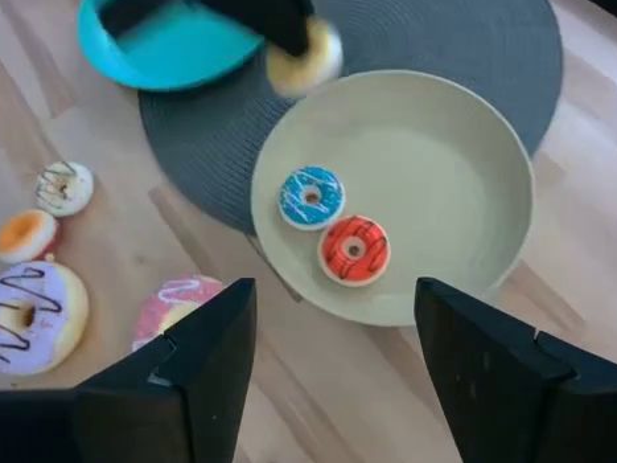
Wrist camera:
Prompt: Checking: how far is the point at (434, 160) from my camera right now? No need to be exact. Tell me briefly.
Response: Roughly 33 cm from the viewpoint.

Prompt: Which one is farther, camera-wise: the point at (135, 291) or the point at (226, 345)? Answer in a sentence.
Response: The point at (135, 291) is further.

Prompt: Is the point at (509, 412) out past 3 cm from the camera?
Response: Yes.

Prompt: how far the point at (200, 39) from the point at (509, 412)
No need to be exact. Answer in a sentence.
Response: It comes to 42 cm.

Prompt: Find the distance between the point at (25, 53) and the camera. No need to be exact. Answer in a sentence.
Response: It's 43 cm away.

Prompt: Which is the far one, the point at (200, 39) or the point at (471, 322)? Answer in a sentence.
Response: That would be the point at (200, 39).

